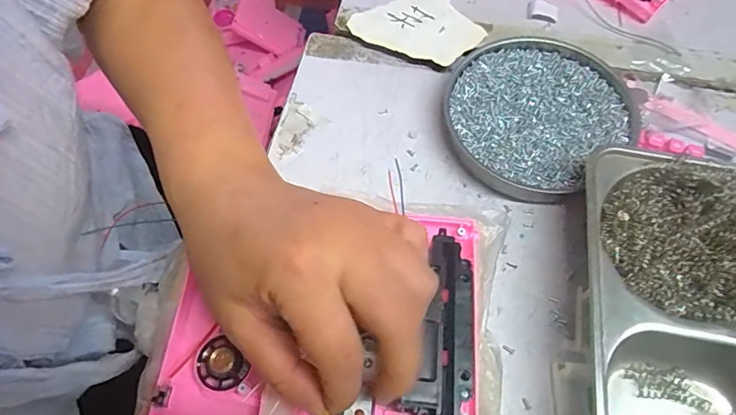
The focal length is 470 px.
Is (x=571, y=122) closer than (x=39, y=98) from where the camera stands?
No

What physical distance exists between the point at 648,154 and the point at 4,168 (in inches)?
13.92

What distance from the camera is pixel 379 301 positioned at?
7.50 inches

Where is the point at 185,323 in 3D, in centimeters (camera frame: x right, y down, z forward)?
(-10.2, 6.5, 26.6)

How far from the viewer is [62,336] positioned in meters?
0.251

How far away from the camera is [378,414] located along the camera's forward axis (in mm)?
246

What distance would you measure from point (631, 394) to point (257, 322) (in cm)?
21.8

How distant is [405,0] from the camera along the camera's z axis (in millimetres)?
419

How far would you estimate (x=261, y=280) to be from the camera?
0.625ft

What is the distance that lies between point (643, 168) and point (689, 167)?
0.091ft

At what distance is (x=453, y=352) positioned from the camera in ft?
0.791

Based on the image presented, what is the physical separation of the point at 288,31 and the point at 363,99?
0.828 metres

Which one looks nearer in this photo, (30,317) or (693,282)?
(30,317)

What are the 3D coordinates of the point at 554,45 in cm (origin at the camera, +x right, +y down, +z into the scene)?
(14.7, -12.7, 37.0)

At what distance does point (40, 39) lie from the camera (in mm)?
225

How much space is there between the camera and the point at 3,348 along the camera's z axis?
0.704 ft

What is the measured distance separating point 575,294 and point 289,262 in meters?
0.206

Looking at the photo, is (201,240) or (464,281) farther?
(464,281)

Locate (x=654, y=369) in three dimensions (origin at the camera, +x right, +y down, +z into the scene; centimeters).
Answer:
(16.7, 9.4, 27.5)

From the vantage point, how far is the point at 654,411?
0.884ft

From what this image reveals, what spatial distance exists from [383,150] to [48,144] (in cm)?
20.8

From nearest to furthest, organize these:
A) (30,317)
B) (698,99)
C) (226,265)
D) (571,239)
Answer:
(226,265) < (30,317) < (571,239) < (698,99)

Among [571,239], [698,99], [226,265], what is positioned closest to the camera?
[226,265]
